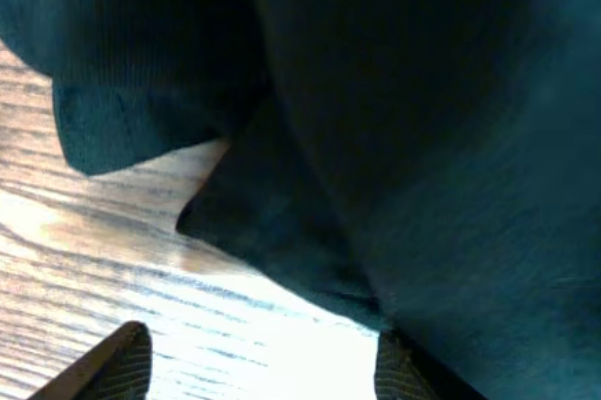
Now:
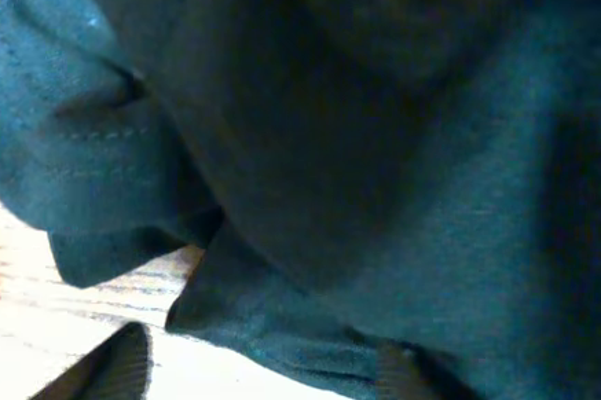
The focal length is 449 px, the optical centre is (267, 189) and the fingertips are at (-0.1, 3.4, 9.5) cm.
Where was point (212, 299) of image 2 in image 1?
[232, 201]
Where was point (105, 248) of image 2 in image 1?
[118, 129]
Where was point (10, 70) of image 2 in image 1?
out of view
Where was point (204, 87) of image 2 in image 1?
out of view
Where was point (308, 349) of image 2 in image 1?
[329, 268]
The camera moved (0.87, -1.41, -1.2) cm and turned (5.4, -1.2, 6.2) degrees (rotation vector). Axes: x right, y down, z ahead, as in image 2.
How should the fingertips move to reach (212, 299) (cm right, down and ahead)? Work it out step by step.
Match in image 1: (232, 201)
Lens distortion: small
Corrected for the turn = (232, 201) rotated by (-5.4, 1.2, -6.2) degrees = (245, 247)
Shift in y = 247 - 299 = -52 px
Pixels from centre = 247 - 189 = 58 px
Depth = (focal length * move down - pixels from centre * move ahead) / shift = (449 * (-1.41) - 58 * (-1.2)) / (-52) = (-633.09 - (-69.6)) / (-52) = -563.49 / (-52) = 10.8 cm
Right of the camera = (x - centre x) * depth / focal length = (212 - 267) * 10.8 / 449 = -1.3 cm
Down from the camera = (y - centre y) * depth / focal length = (299 - 189) * 10.8 / 449 = 2.6 cm
Offset = (right, down, depth) - fingertips = (-1.3, 2.6, 10.8) - (-0.1, 3.4, 9.5) = (-1.2, -0.8, 1.3) cm
Between the fingers? maybe
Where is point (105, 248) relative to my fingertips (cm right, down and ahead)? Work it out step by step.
Match in image 1: (118, 129)
Lens distortion: small
Corrected for the turn = (118, 129) rotated by (-5.4, 1.2, -6.2) degrees = (126, 188)
Shift in y = 188 - 248 = -60 px
Pixels from centre = 188 - 189 = -1 px
Depth = (focal length * move down - pixels from centre * move ahead) / shift = (449 * (-1.41) - (-1) * (-1.2)) / (-60) = (-633.09 - 1.2) / (-60) = -634.29 / (-60) = 10.6 cm
Right of the camera = (x - centre x) * depth / focal length = (105 - 267) * 10.6 / 449 = -3.8 cm
Down from the camera = (y - centre y) * depth / focal length = (248 - 189) * 10.6 / 449 = 1.4 cm
Offset = (right, down, depth) - fingertips = (-3.8, 1.4, 10.6) - (-0.1, 3.4, 9.5) = (-3.7, -2.0, 1.1) cm
Between the fingers? no
